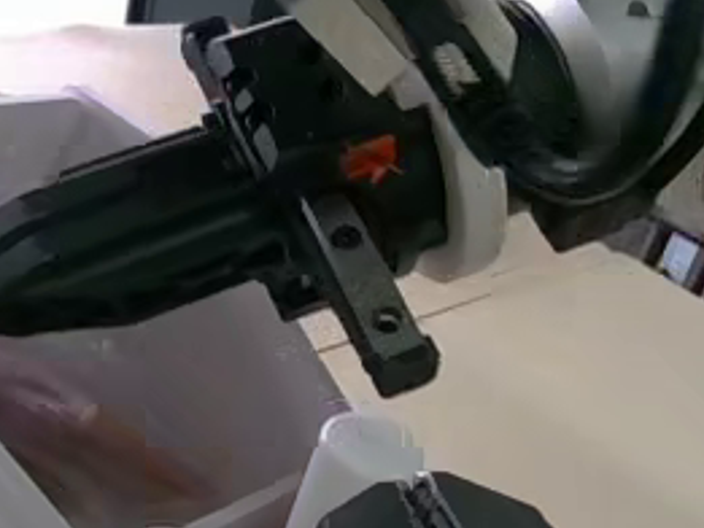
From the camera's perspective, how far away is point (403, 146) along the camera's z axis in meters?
0.23

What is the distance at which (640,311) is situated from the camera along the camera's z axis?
64.2 centimetres

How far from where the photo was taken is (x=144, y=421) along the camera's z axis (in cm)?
29.6

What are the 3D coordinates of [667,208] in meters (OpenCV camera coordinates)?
(0.073, -0.012, 0.252)

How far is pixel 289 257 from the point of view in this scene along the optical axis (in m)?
0.23

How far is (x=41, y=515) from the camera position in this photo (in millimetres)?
174

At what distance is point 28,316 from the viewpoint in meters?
0.22

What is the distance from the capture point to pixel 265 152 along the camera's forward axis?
22.0 cm

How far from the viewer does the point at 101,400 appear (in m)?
0.31

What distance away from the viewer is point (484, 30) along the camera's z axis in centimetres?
19.4

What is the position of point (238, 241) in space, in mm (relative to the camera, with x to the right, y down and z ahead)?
(-24, -4, 225)

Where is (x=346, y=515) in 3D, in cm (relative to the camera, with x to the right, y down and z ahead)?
(0.0, 2.0, 8.2)
